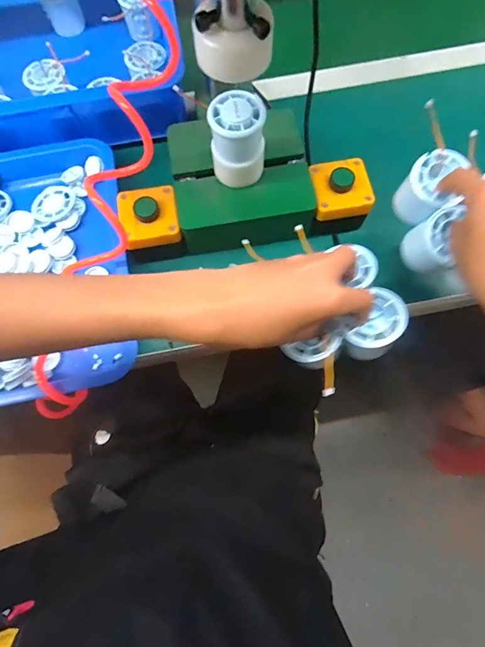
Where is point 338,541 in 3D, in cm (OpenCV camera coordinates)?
(26.4, 60.2, 101.6)

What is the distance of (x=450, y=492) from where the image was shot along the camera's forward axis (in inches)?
34.67

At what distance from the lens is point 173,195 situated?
1.438 ft

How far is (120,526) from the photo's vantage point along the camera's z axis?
0.372 meters

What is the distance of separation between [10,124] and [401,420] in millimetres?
1068

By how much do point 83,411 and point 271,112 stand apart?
30.63 inches

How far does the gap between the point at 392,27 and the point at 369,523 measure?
1.115m

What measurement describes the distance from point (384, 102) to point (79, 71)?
18.40 inches

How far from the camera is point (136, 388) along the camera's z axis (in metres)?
0.670

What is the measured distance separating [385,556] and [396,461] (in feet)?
0.768

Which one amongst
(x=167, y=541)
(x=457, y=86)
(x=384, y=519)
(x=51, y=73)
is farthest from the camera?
(x=384, y=519)

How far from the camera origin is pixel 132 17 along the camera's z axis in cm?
54.8

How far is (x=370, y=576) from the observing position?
930 millimetres

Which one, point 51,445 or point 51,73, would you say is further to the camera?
point 51,445

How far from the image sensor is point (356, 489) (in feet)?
3.451

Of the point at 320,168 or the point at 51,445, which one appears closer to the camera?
the point at 320,168

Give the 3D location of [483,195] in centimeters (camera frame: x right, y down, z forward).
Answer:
(17.9, -9.5, 27.4)

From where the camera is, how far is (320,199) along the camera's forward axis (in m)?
0.435

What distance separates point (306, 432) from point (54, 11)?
77.6cm

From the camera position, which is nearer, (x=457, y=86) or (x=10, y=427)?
(x=457, y=86)

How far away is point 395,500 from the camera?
0.974m

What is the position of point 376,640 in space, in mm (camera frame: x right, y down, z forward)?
(307, 726, 844)

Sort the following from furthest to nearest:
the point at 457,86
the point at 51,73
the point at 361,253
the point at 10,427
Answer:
the point at 10,427
the point at 457,86
the point at 51,73
the point at 361,253
